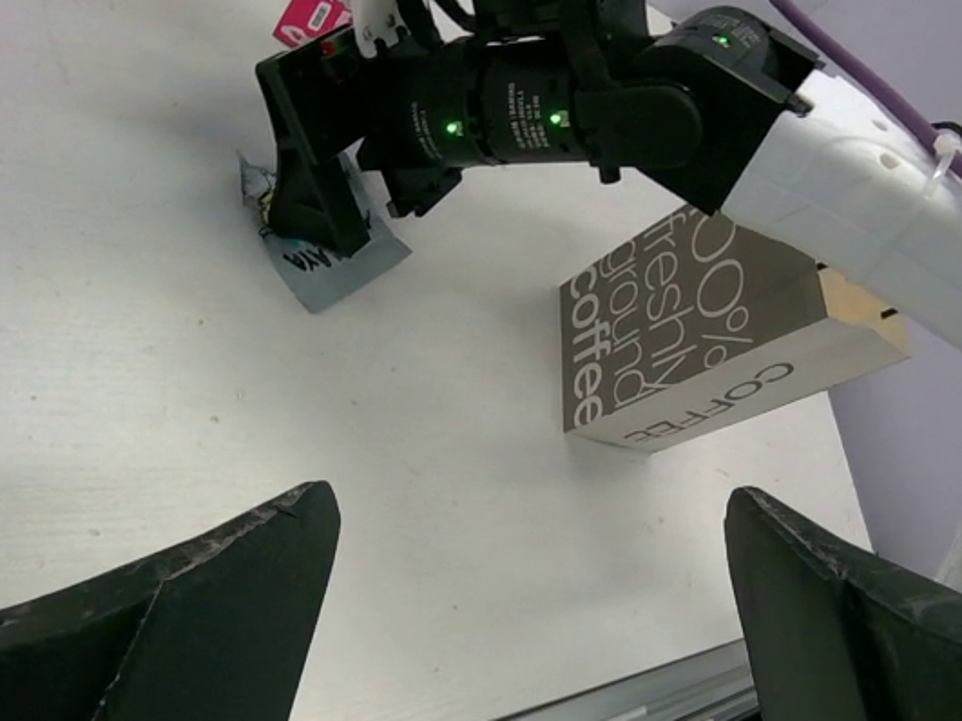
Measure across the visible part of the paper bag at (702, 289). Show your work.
Physical span ≈ 14.9 cm
Edge pixels: (675, 213), (749, 416)
Apparent span = √((749 − 675)² + (416 − 213)²) = 216 px
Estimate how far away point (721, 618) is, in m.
0.585
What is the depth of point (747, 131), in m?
0.280
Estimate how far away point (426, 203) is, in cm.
40.4
